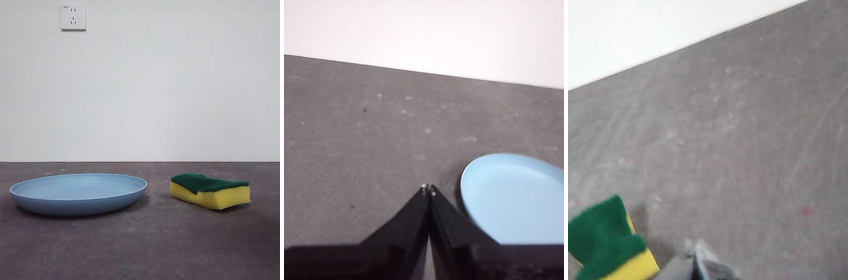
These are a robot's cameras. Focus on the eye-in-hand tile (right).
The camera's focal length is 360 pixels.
[INFO] required lateral move for the cloth at 606,252: left
[INFO] Own-frame vertical fingertip shift toward the cloth at 606,252: down
[INFO] distance from camera to the cloth at 606,252 (meters): 0.30
